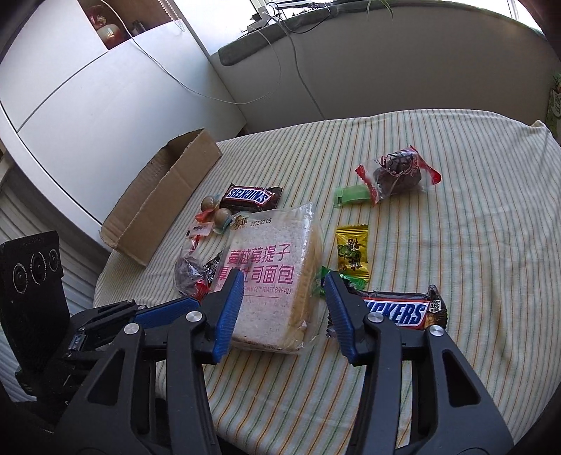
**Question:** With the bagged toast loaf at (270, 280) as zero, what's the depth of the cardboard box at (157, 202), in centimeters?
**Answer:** The cardboard box at (157, 202) is farther by 13.8 centimetres.

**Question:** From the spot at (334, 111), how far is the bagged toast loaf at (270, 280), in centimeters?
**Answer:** Estimated: 62.7 centimetres.

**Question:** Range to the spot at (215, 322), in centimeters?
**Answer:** The spot at (215, 322) sits about 7.4 centimetres away.

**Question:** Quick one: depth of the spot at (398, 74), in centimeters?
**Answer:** The camera is 42.2 centimetres from the spot at (398, 74).

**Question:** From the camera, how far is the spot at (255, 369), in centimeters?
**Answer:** About 14.0 centimetres from the camera.

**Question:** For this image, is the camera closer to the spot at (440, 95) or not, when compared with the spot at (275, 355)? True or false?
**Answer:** false

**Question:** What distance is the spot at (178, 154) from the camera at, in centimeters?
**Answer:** About 44.9 centimetres from the camera.

